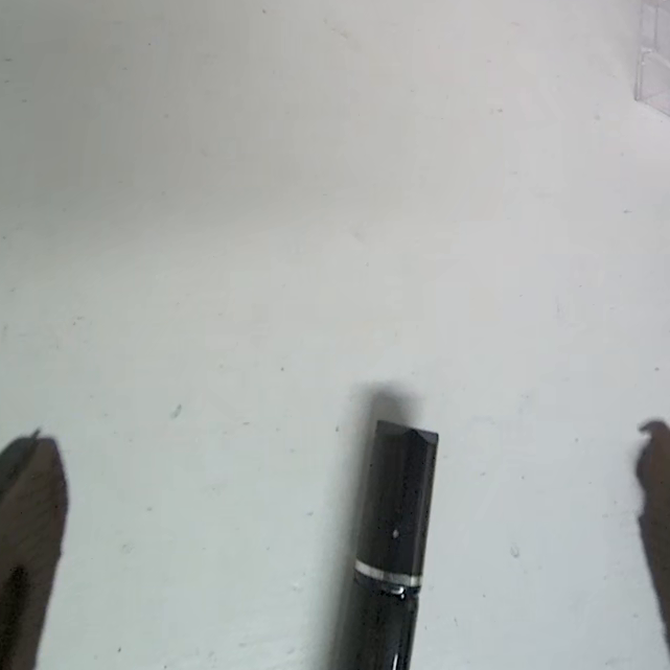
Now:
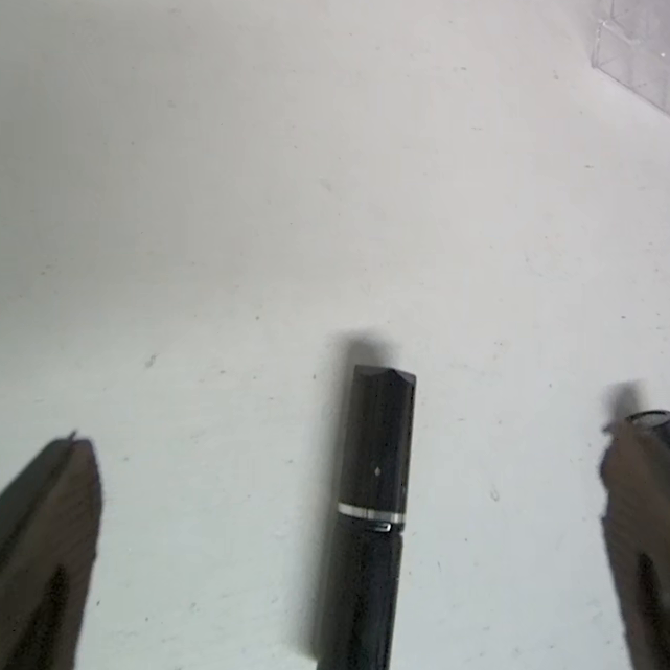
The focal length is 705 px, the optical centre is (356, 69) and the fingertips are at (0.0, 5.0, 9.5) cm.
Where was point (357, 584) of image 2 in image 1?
[372, 643]
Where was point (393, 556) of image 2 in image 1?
[408, 618]
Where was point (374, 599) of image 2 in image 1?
[388, 660]
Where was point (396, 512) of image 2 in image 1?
[413, 575]
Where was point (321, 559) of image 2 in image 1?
[338, 613]
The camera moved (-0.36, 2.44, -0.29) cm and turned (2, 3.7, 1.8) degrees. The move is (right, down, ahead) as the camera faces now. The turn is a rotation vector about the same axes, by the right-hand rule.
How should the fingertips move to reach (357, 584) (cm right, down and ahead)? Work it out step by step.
In image 1: (372, 643)
Lens distortion: small
With the camera's turn undone = (372, 643) rotated by (-2, -3.7, -1.8) degrees = (345, 685)
Parallax in y = 685 - 584 = 101 px
Pixels from centre = 685 - 69 = 616 px
Depth = (focal length * move down - pixels from centre * move ahead) / parallax = (705 * 2.44 - 616 * (-0.29)) / 101 = (1720.2 - (-178.64)) / 101 = 1898.84 / 101 = 18.8 cm
Right of the camera: about 0.0 cm
Down from the camera: about 12.9 cm
Offset = (right, down, depth) - fingertips = (0.0, 12.9, 18.8) - (0.0, 5.0, 9.5) = (0.0, 7.9, 9.3) cm
Between the fingers? no
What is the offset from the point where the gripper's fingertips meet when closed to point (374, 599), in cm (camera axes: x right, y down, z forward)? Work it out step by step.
In image 1: (388, 660)
Lens distortion: small
With the camera's turn undone = (388, 660) rotated by (-2, -3.7, -1.8) degrees = (362, 701)
Parallax in y = 701 - 599 = 102 px
Pixels from centre = 701 - 69 = 632 px
Depth = (focal length * move down - pixels from centre * move ahead) / parallax = (705 * 2.44 - 632 * (-0.29)) / 102 = (1720.2 - (-183.28)) / 102 = 1903.48 / 102 = 18.7 cm
Right of the camera: about 0.5 cm
Down from the camera: about 13.2 cm
Offset = (right, down, depth) - fingertips = (0.5, 13.2, 18.7) - (0.0, 5.0, 9.5) = (0.5, 8.2, 9.2) cm
Between the fingers? no
